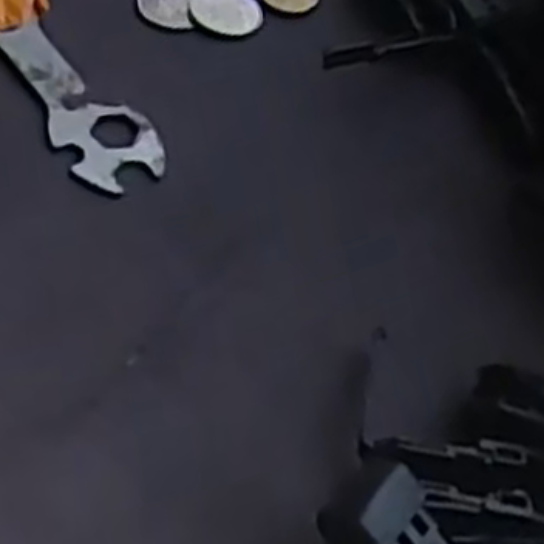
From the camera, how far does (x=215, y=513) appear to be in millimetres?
289

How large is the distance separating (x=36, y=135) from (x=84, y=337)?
0.242 ft

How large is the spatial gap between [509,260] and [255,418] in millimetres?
85

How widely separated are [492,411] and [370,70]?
0.130 meters

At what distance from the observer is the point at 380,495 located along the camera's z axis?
258mm

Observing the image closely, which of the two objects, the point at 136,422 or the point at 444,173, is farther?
the point at 444,173

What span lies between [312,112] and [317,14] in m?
0.055

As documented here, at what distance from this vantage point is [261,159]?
35.3 centimetres

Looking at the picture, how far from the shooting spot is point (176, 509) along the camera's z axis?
0.289 meters

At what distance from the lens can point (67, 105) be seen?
1.182ft

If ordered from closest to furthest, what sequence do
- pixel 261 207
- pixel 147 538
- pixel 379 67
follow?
1. pixel 147 538
2. pixel 261 207
3. pixel 379 67

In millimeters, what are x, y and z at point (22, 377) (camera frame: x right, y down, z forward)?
(-62, 26, 301)

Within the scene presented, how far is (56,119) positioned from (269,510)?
13.5 cm

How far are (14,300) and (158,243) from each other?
0.043 m

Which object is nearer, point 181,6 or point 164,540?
point 164,540

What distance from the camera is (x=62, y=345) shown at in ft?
1.010

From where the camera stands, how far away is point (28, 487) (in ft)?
0.939

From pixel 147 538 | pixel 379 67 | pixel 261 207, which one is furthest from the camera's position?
pixel 379 67

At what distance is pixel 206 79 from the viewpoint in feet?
1.246

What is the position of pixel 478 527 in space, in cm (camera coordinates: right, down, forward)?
(4.6, 5.7, 27.7)

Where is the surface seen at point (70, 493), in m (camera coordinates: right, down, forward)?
(-0.047, 0.051, 0.287)

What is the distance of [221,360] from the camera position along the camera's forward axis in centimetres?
31.5

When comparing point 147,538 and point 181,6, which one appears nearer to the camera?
point 147,538
